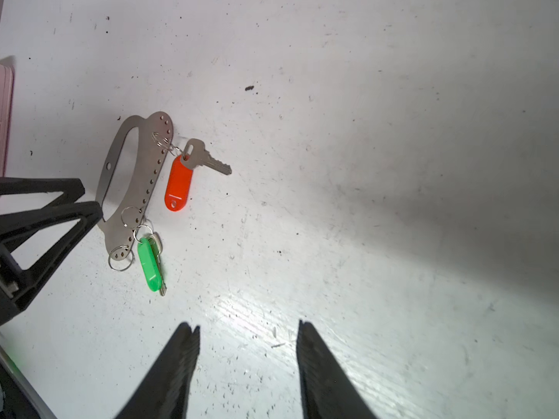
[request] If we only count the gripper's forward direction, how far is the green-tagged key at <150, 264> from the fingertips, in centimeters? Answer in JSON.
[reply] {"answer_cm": 12.4}
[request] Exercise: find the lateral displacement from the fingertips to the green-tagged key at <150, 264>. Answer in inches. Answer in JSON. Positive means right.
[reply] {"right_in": -3.4}
